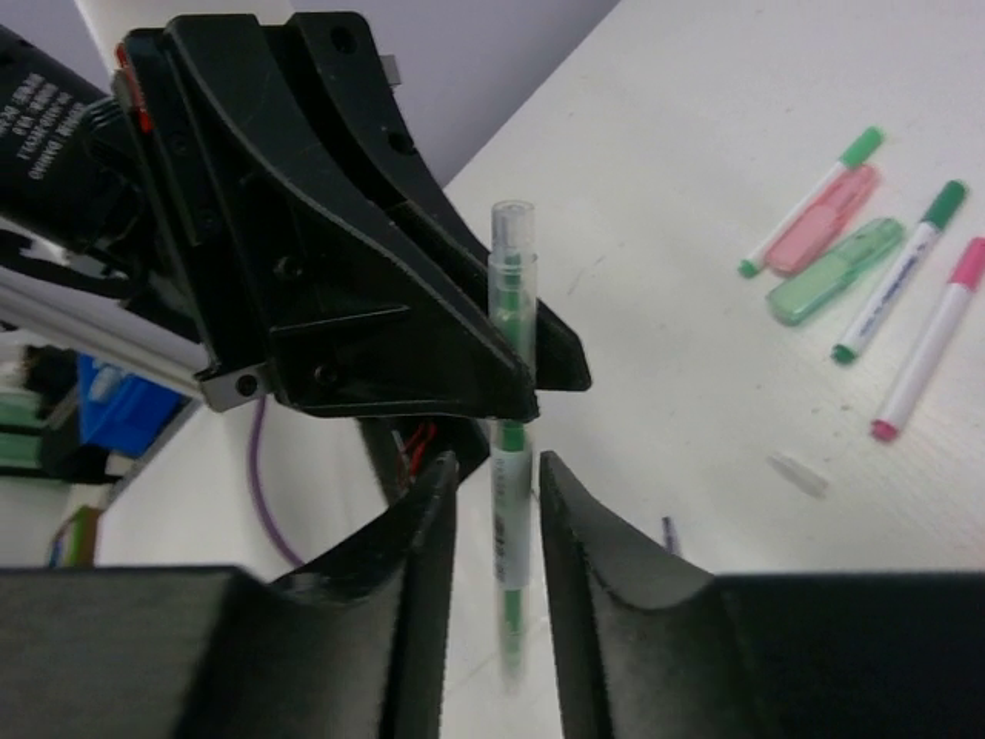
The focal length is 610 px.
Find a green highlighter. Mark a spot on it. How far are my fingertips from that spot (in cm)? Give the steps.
Where the fingertips would meet: at (499, 452), depth ≈ 14.9 cm
Green highlighter: at (870, 245), depth ≈ 35.9 cm
Forward = object depth - fingertip depth = 35.9 - 14.9 = 21.0 cm
Right of the fingertips ≈ 22.0 cm
Down from the fingertips ≈ -9.8 cm
Straight-line distance = sqrt(forward^2 + right^2 + down^2) = sqrt(21.0^2 + 22.0^2 + (-9.8)^2) = 32.0 cm
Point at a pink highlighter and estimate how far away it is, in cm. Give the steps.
Location: (828, 214)
Edges: (777, 270), (873, 168)
Apparent span = sqrt((873 - 777)^2 + (270 - 168)^2) = 140 px
Actual span ≈ 8.7 cm
Distance = focal length * actual span / apparent span = 610 * 8.7 / 140 = 37.9 cm
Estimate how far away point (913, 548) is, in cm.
29.4
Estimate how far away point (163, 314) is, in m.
0.26
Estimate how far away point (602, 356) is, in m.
0.46
